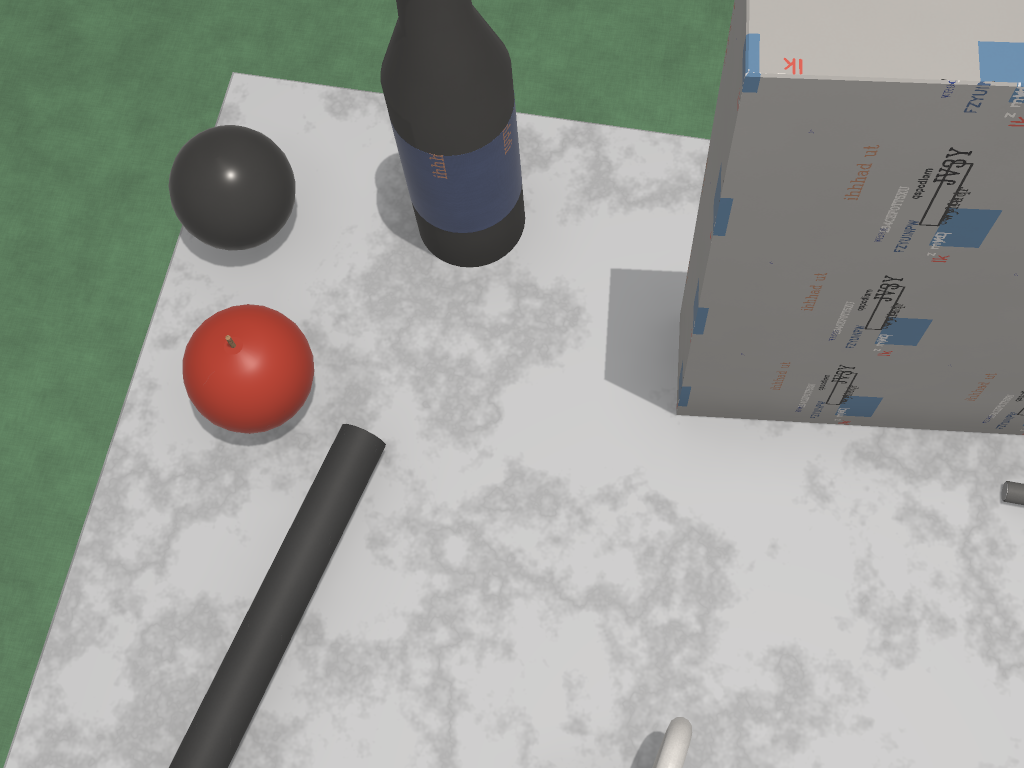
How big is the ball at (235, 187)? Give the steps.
Actual size ≈ 6.5 cm
Edge pixels: (169, 187), (295, 187)
Size in the image = 295 − 169 = 126 px
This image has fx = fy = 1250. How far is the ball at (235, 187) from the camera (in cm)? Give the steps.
Depth = focal length × actual size ÷ size in the image = 1250 × 6.5 ÷ 126 = 64.5 cm
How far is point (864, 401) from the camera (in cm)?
60.5
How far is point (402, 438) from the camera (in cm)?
64.9
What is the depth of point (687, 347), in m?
0.581
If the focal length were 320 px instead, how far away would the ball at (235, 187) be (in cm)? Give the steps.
Depth = focal length × actual size ÷ size in the image = 320 × 6.5 ÷ 126 = 16.5 cm
